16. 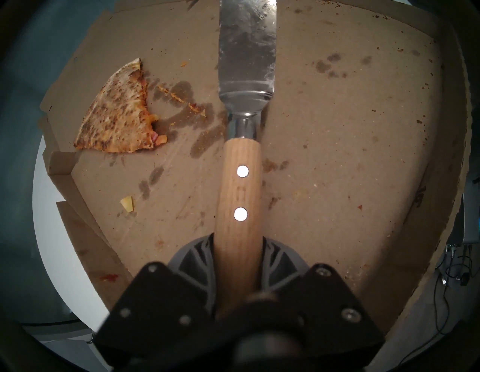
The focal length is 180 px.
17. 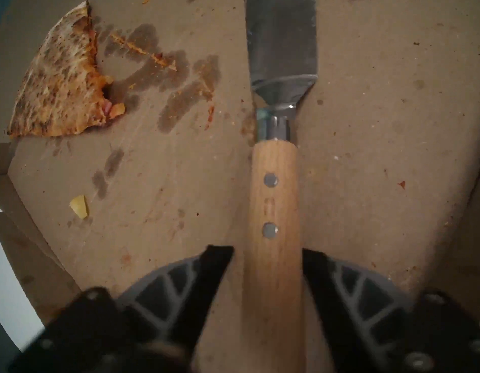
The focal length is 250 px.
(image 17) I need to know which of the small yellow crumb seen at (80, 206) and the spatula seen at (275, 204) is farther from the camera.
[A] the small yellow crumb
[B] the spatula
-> [A] the small yellow crumb
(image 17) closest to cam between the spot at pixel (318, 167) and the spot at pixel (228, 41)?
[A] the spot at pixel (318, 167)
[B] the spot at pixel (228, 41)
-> [A] the spot at pixel (318, 167)
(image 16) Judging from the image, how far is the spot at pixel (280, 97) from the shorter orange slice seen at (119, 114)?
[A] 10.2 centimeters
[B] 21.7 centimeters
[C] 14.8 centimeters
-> [B] 21.7 centimeters
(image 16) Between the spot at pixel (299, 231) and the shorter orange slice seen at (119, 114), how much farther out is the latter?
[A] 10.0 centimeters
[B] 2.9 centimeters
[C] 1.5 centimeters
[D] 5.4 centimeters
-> [A] 10.0 centimeters
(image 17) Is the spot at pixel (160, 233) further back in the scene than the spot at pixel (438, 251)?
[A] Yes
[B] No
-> [A] Yes
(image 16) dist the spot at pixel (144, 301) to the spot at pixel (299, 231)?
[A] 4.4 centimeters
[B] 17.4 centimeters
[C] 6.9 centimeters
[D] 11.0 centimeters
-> [D] 11.0 centimeters
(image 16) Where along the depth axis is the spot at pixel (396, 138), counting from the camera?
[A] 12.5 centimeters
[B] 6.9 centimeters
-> [A] 12.5 centimeters
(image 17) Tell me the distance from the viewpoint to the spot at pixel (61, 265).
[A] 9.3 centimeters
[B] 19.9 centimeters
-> [B] 19.9 centimeters
